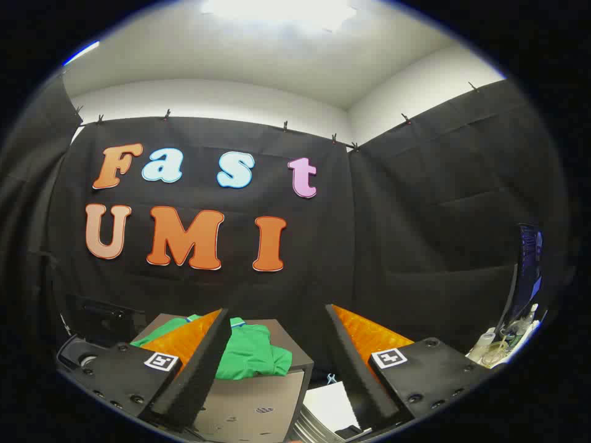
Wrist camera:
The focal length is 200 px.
What's the z-distance of the folded green shirt from the camera? No need to be exact. Approximately 12 inches.
So how far is the point at x=388, y=99 from the point at x=338, y=283? No need to be exact. Approximately 87 inches.
